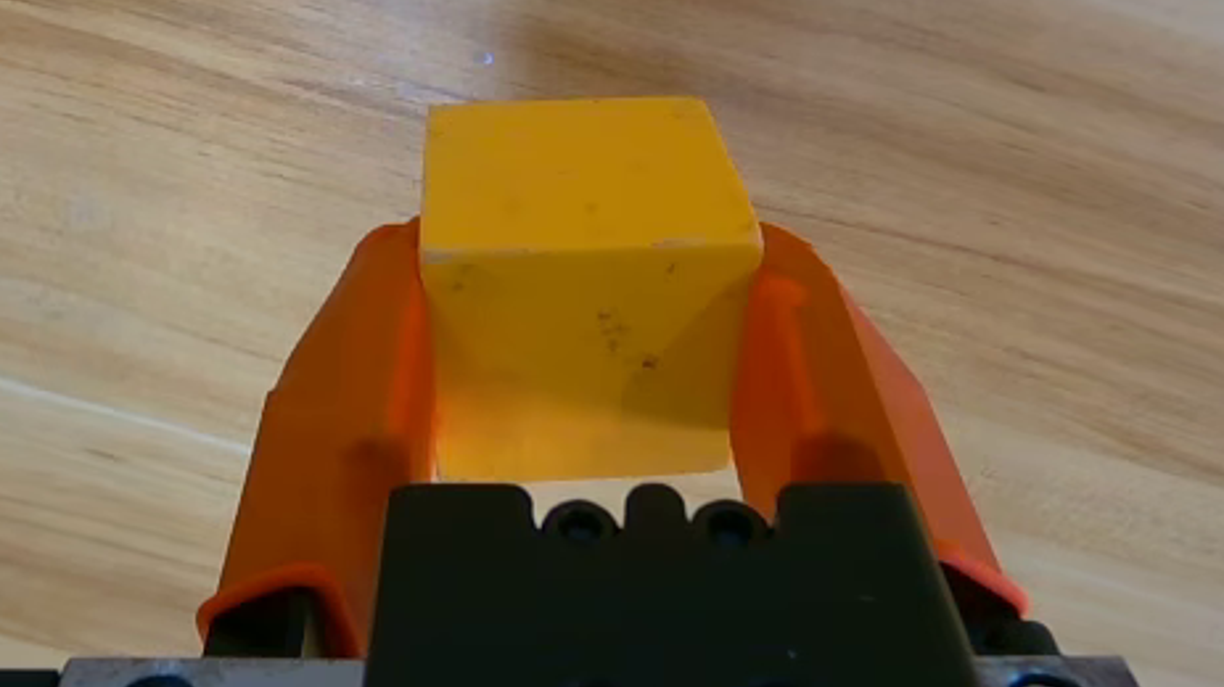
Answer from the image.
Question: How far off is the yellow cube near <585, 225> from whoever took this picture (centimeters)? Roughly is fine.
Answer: 13 cm.

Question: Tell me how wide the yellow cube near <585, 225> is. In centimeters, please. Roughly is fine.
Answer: 4 cm.

